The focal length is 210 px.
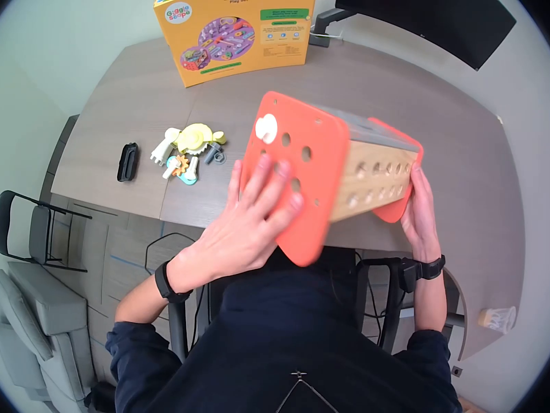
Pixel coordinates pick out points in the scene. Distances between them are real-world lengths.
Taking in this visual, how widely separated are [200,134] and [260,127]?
0.950 ft

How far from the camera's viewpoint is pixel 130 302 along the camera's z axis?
26.0 cm

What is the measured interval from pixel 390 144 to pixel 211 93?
0.522 m

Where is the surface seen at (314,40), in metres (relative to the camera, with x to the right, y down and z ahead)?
(0.163, -0.635, 0.620)

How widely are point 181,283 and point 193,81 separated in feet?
1.868

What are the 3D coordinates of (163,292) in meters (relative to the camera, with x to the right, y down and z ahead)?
(-0.160, 0.125, 0.257)

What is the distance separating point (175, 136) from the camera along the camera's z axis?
1.517 ft

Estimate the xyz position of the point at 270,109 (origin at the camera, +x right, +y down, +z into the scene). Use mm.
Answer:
(-4, -114, 231)

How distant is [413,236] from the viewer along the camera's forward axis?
316mm

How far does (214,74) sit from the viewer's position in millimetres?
532

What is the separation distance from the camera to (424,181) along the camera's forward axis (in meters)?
0.292

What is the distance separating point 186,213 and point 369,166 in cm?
40.5

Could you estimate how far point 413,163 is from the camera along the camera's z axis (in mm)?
291

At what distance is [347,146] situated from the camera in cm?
16.6

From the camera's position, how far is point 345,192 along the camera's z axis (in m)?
0.205

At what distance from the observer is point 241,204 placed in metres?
0.261

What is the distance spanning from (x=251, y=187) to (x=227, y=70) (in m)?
0.495
